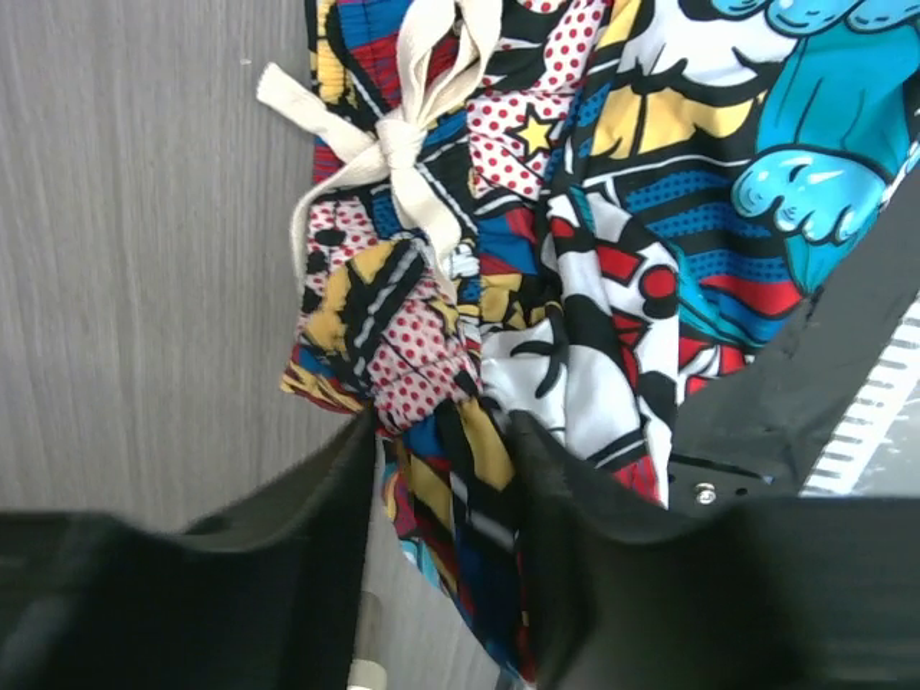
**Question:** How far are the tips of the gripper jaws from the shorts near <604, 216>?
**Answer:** ~0.106 metres

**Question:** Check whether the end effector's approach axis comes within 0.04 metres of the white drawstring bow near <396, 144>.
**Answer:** yes

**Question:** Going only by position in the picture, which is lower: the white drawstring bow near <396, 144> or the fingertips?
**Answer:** the fingertips

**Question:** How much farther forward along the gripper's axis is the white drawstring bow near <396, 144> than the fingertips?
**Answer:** ~0.107 metres

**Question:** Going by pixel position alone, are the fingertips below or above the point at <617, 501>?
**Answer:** above

